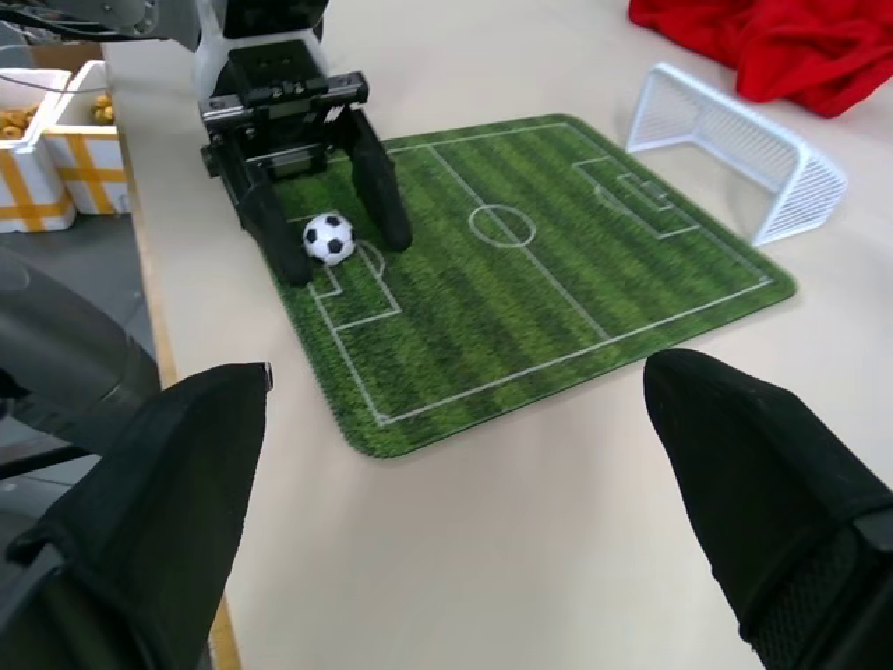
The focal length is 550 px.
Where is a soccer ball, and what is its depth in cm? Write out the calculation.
Pixel: (329, 237)
Endpoints: (314, 217), (342, 259)
Size in pixels = √((342 - 314)² + (259 - 217)²) = 50 px
Physical size ≈ 2.2 cm
Distance from the camera = focal length · physical size / size in pixels = 550 · 2.2 / 50 = 24.2 cm
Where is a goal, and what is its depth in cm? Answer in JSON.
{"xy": [684, 115], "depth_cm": 40.6}
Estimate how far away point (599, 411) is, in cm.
20.9
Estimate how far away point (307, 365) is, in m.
0.21
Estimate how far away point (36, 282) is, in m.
0.41
